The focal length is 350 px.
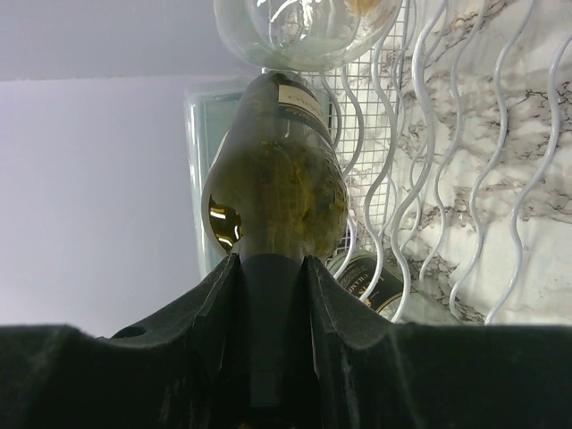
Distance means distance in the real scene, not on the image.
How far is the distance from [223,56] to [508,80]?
0.54 m

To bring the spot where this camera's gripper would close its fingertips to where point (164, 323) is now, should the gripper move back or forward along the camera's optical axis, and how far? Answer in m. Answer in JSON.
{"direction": "back", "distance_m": 0.070}

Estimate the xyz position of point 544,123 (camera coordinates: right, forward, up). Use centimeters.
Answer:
(17.0, 23.0, 6.2)

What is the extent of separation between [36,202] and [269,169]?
75.8 centimetres

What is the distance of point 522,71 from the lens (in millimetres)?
241

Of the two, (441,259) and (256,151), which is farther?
(441,259)

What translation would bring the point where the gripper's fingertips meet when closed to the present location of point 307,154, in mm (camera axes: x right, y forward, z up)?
(14, 6, 47)

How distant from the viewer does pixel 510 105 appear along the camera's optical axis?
0.25 metres

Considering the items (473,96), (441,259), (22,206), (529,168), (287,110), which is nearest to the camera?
(287,110)

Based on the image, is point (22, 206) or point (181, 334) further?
point (22, 206)

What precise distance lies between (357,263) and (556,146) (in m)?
0.20

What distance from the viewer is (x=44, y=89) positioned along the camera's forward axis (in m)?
0.68

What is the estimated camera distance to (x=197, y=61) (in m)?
0.67

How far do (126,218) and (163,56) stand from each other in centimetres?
34.5

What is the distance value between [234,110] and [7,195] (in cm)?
53.6

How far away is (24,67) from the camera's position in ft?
2.03

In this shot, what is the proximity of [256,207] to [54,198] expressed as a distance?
0.74 m

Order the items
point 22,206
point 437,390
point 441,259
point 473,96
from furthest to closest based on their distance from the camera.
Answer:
point 22,206
point 441,259
point 473,96
point 437,390

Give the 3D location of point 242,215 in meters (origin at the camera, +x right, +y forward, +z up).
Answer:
(-0.020, 0.150, 0.001)

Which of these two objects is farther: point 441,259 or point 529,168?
point 441,259

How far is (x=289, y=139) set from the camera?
0.16 metres

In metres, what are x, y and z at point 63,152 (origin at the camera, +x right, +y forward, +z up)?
(-0.462, 0.710, 0.132)

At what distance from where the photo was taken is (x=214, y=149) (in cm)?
51.3

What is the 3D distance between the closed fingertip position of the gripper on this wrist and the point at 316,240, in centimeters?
2.1

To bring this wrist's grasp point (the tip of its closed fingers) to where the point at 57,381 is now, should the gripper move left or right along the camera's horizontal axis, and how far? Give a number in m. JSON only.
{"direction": "left", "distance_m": 0.019}

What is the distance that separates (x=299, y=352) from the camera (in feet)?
0.31

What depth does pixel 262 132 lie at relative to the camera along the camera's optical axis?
0.528 ft
